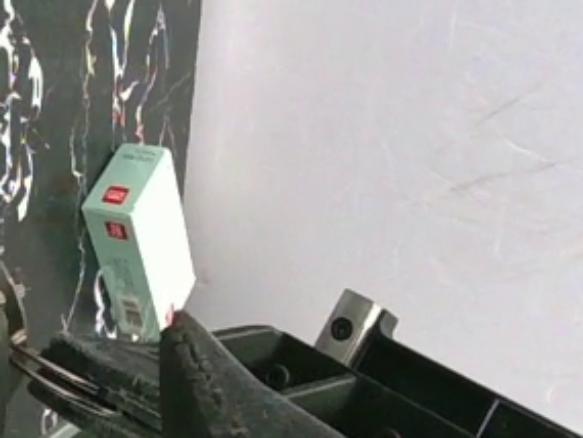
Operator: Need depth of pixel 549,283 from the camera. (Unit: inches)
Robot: 24.9in
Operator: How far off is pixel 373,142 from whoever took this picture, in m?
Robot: 0.642m
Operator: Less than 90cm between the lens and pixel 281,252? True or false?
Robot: true
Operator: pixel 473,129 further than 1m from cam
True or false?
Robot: false
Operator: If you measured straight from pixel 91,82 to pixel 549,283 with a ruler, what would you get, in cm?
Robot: 33.9cm
